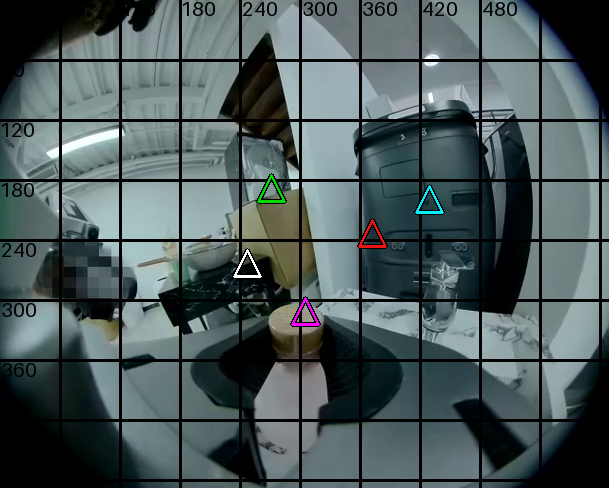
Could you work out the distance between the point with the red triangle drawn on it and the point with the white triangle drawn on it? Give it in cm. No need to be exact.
about 59 cm
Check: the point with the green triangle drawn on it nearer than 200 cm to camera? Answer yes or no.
yes
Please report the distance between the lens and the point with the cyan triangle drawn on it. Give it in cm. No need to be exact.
about 39 cm
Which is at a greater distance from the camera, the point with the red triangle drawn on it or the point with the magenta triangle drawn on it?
the point with the red triangle drawn on it
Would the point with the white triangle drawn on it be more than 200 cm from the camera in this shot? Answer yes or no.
no
